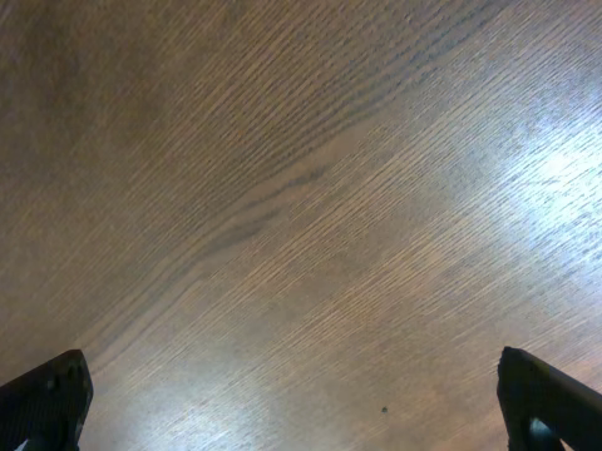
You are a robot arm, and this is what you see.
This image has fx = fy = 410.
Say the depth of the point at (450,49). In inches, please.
Relative to the camera, the point at (450,49) sits at a depth of 8.0 in.
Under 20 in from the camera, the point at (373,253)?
Yes.
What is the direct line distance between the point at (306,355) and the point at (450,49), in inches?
The straight-line distance between the point at (306,355) and the point at (450,49) is 8.1 in.
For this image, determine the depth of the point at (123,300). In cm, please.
The estimated depth of the point at (123,300) from the camera is 26.5 cm.
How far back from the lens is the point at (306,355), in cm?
From the lens, the point at (306,355) is about 28.2 cm away.
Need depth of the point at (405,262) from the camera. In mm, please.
The estimated depth of the point at (405,262) from the camera is 251 mm.
